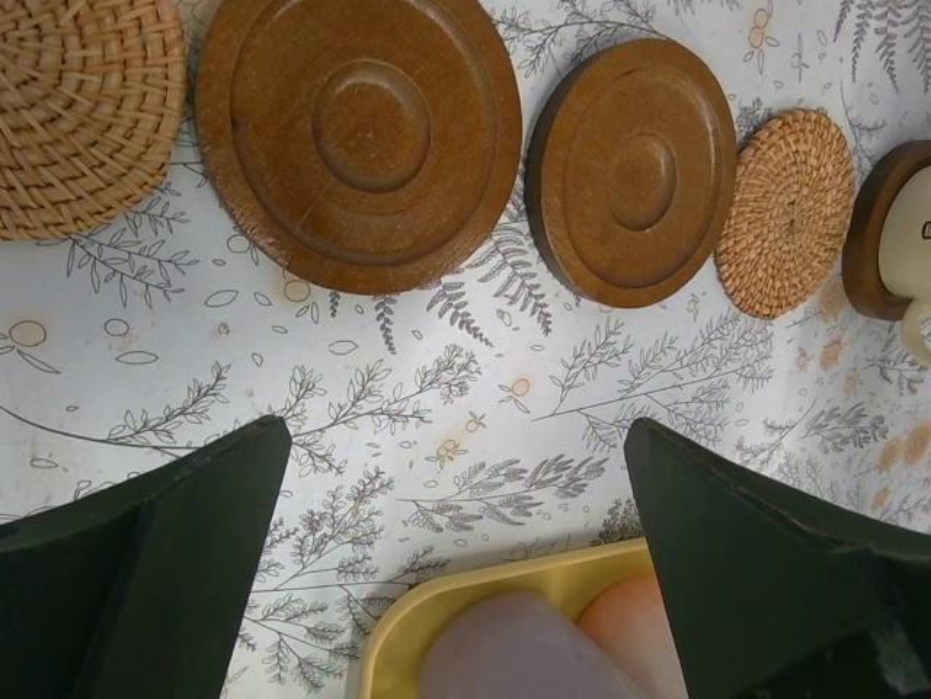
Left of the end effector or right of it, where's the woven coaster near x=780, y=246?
right

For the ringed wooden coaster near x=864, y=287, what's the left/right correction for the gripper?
right 9.5 inches

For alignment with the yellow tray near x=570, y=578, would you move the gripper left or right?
right

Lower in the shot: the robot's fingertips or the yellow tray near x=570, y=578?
the yellow tray near x=570, y=578

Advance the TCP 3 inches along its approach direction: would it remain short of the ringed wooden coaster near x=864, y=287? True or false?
true

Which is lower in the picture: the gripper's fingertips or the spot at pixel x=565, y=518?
the spot at pixel x=565, y=518

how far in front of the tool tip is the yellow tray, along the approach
roughly 0.7 inches

